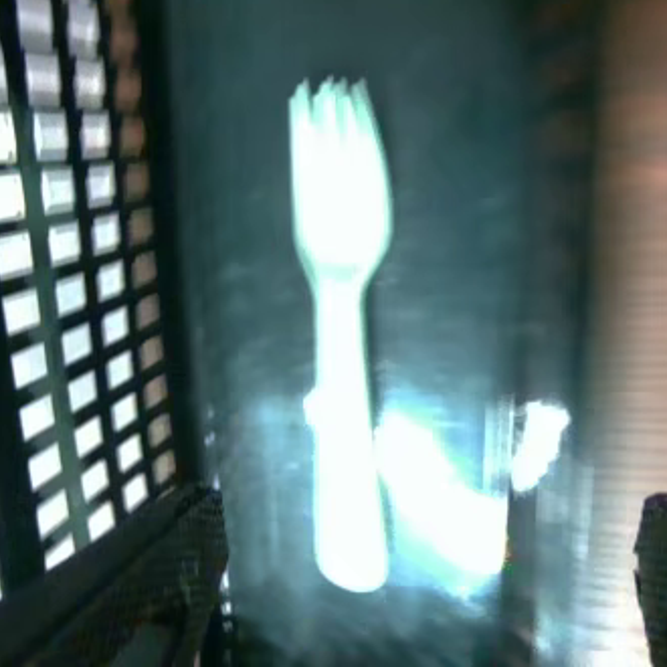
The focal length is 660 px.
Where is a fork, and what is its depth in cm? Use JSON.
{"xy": [336, 144], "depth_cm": 19.6}
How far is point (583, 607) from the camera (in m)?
0.227
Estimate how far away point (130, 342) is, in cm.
18.1
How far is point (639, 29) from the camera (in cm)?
18.1
